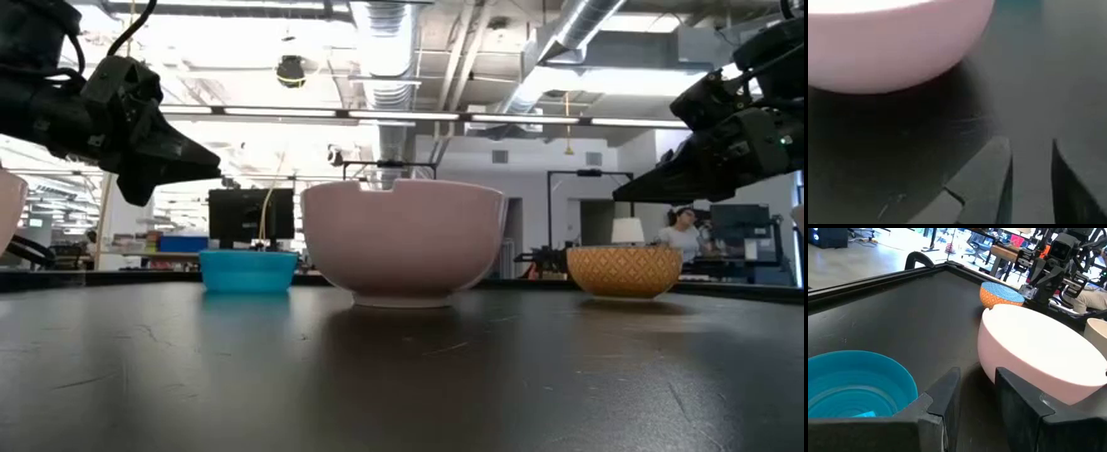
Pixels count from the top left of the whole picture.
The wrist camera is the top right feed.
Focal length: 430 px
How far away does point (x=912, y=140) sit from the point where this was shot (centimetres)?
28.4

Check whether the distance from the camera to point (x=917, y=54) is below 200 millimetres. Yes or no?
no

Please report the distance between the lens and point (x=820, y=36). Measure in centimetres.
23.3

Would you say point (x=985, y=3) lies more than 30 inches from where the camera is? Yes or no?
no

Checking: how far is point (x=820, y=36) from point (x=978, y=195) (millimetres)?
187

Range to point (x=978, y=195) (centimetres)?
7.2

